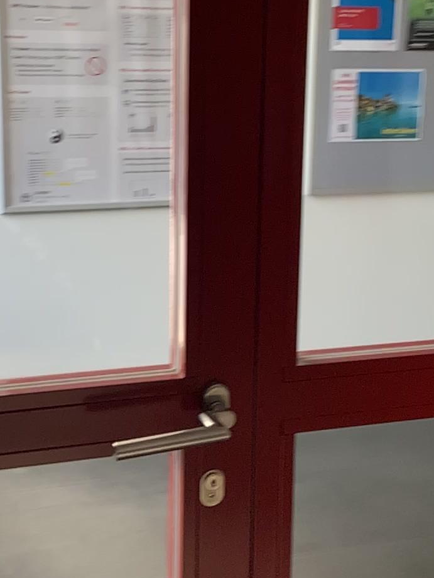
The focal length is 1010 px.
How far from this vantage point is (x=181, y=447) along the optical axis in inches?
49.4

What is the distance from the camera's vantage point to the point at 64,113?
3.77 meters

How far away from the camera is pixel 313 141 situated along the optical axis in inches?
164

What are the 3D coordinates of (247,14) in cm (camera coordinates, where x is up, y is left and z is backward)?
(32, -4, -115)

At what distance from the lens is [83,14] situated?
371cm

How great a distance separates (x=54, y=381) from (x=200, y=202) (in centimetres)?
27

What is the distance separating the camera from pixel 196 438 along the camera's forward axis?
123 cm

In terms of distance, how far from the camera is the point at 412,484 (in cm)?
351

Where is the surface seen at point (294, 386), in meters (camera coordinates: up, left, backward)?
(-0.12, -0.10, -1.29)

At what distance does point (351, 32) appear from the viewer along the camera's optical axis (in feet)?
13.3

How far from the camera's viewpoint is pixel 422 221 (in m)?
4.42

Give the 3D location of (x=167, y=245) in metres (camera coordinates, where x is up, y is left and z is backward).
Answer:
(0.05, 0.06, -1.20)

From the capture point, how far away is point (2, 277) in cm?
384
